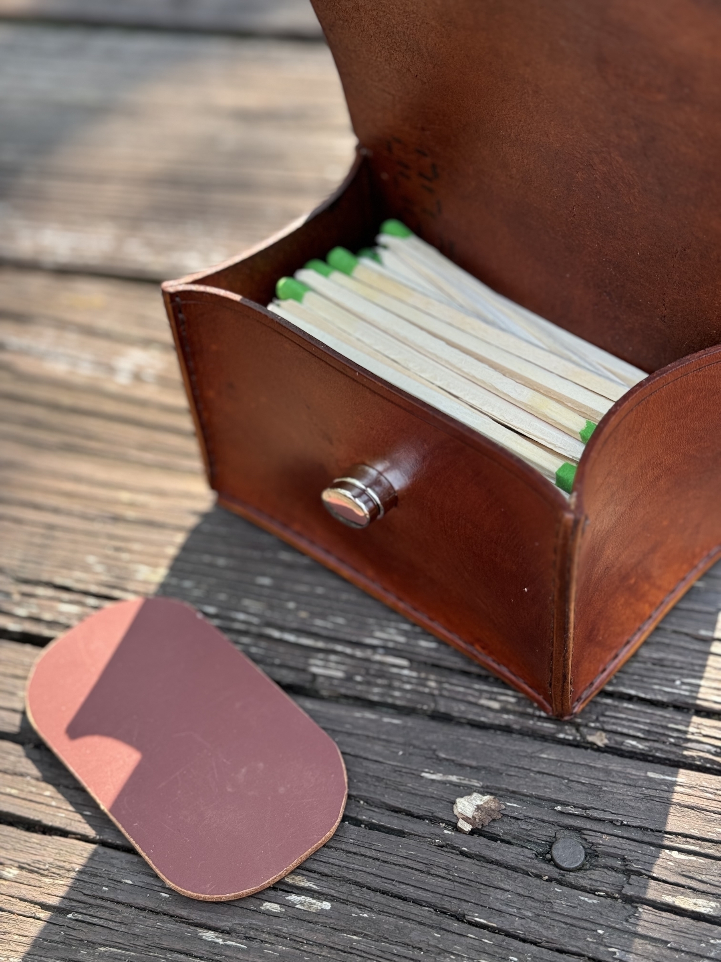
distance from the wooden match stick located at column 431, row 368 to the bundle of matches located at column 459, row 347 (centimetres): 0.8
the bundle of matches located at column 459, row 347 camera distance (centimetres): 24.0
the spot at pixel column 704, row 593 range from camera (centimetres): 25.1
